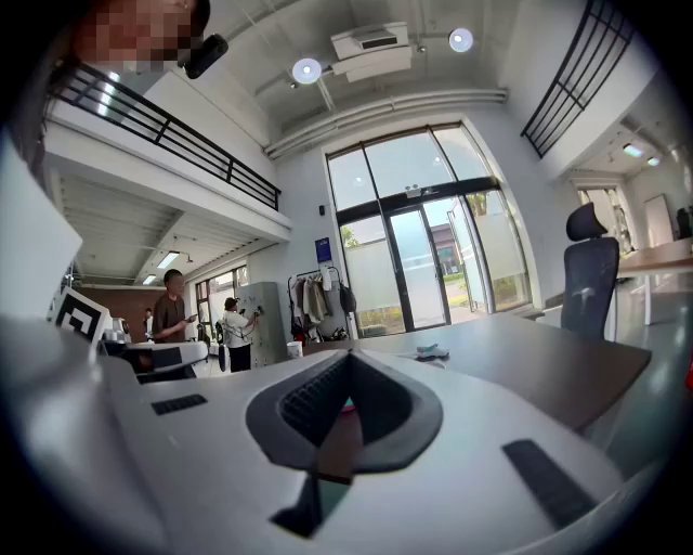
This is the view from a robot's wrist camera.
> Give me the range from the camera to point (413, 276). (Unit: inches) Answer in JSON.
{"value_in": 108.9}
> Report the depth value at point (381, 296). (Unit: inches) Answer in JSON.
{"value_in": 114.9}
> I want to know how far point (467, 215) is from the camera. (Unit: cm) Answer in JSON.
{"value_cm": 248.1}
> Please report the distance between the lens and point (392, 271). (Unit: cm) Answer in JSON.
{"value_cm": 289.3}
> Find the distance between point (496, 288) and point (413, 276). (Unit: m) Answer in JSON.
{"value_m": 1.530}
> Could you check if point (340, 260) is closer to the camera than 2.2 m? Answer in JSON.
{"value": false}
